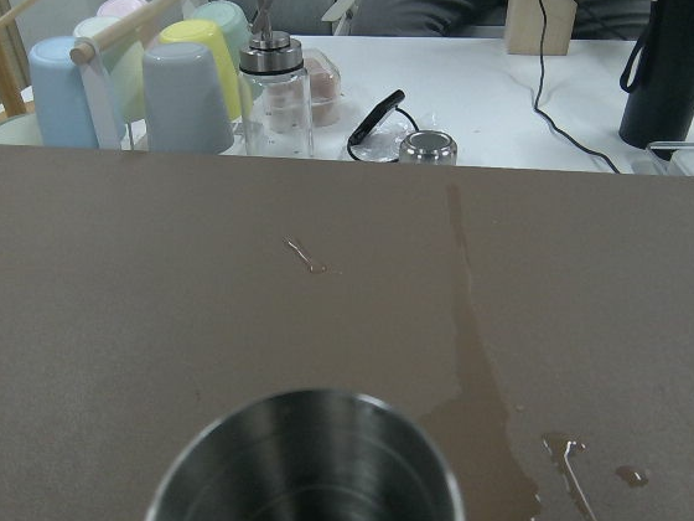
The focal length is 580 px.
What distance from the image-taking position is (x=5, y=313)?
297 mm

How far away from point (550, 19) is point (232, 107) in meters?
0.62

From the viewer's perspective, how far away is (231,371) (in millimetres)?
265

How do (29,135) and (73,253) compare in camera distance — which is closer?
(73,253)

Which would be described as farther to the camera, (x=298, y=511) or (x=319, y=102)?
(x=319, y=102)

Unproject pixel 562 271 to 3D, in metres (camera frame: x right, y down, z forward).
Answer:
(0.119, 0.006, 0.321)

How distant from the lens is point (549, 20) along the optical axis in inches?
35.76

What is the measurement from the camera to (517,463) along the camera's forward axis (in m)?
0.23

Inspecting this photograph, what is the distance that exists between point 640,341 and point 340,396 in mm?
168

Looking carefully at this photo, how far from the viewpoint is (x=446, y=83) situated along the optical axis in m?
0.85

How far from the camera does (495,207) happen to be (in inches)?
14.74

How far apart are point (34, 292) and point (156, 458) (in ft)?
0.46

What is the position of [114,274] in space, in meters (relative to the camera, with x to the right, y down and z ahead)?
(-0.132, 0.008, 0.323)

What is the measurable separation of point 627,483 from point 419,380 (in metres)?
0.09

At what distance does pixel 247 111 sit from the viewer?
0.48 metres

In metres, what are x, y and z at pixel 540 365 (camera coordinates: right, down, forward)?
(0.089, 0.048, 0.267)

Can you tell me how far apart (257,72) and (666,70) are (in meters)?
0.44

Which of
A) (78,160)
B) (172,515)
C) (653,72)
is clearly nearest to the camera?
(172,515)

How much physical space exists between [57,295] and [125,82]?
28.8 centimetres

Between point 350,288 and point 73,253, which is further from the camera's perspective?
point 73,253

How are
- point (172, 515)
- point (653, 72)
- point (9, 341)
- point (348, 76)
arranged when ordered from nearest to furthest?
point (172, 515) → point (9, 341) → point (653, 72) → point (348, 76)

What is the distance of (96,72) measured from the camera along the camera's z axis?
452mm

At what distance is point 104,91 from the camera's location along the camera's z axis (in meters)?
0.46
